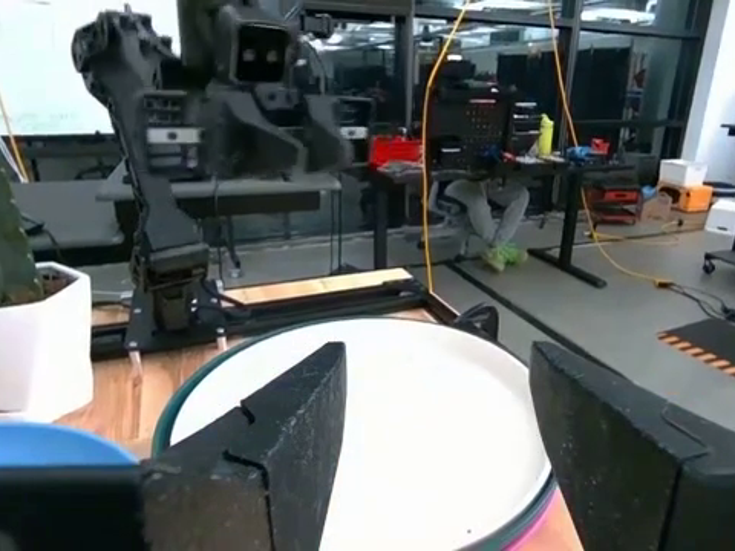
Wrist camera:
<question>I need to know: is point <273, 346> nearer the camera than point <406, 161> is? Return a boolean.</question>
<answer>true</answer>
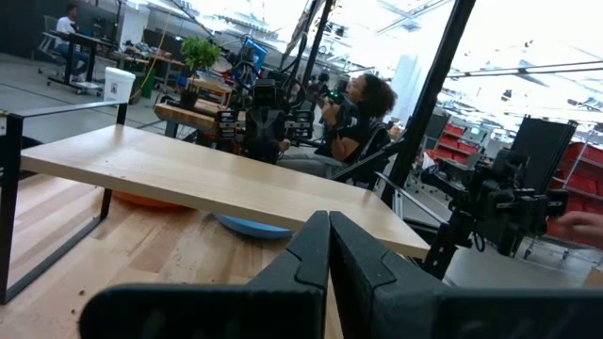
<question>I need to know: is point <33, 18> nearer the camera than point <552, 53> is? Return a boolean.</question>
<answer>false</answer>
